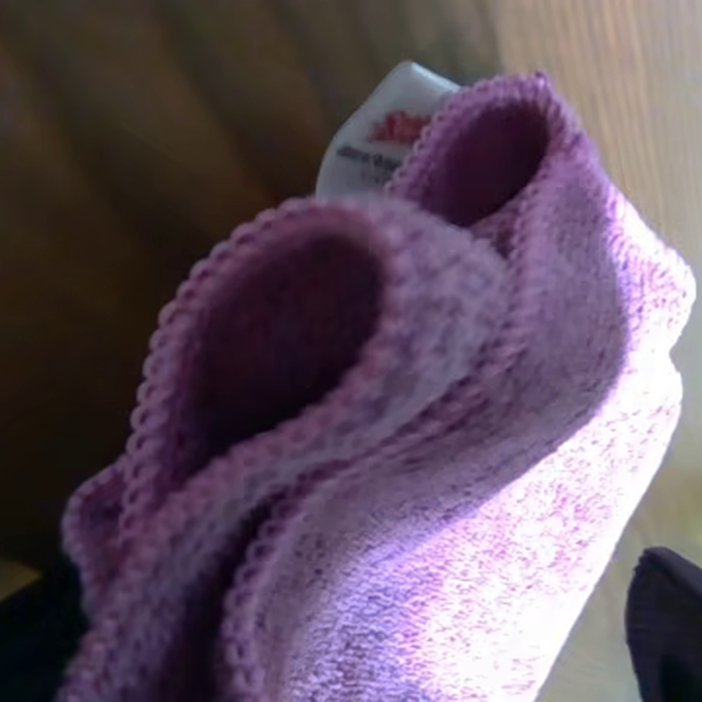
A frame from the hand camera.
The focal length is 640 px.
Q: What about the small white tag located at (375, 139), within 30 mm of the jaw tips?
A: no
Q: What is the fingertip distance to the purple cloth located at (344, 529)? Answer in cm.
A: 1.7
